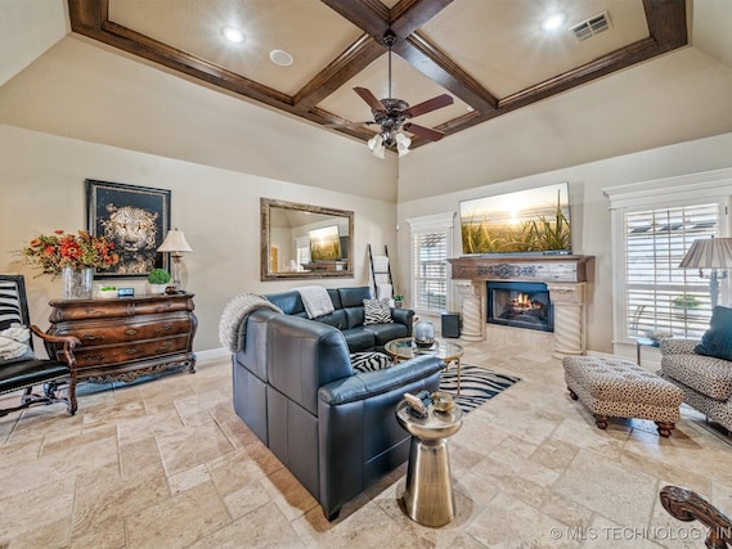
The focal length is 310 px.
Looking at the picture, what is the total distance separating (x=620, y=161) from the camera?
4080 mm

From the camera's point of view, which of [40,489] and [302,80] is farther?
[302,80]

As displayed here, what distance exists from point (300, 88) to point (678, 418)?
16.5 ft

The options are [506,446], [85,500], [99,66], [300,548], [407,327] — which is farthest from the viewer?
[407,327]

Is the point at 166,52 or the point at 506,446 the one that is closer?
the point at 506,446

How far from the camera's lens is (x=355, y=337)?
4.20 metres

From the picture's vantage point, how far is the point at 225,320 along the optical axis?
260 centimetres

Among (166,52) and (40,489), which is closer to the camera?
(40,489)

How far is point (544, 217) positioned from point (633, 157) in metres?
1.23

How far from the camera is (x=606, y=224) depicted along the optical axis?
426 centimetres

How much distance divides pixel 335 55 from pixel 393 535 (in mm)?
4097

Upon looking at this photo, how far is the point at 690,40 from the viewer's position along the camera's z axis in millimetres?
2864

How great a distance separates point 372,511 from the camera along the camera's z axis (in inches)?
69.2

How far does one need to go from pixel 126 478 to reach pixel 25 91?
12.3 ft

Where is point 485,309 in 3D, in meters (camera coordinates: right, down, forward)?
(2.20, 0.64, 5.63)

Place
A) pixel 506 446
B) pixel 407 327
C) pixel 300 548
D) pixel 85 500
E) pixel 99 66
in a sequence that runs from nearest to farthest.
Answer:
1. pixel 300 548
2. pixel 85 500
3. pixel 506 446
4. pixel 99 66
5. pixel 407 327

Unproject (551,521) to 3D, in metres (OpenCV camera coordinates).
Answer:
(1.00, 1.33, 1.65)

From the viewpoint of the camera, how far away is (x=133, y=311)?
11.7ft

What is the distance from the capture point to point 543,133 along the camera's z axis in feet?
14.1

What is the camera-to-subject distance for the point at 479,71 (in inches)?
140

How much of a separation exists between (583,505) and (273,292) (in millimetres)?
4577

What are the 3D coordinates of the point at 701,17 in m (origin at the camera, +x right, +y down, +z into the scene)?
(2.80, -2.14, 2.52)

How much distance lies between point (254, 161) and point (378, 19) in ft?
8.95
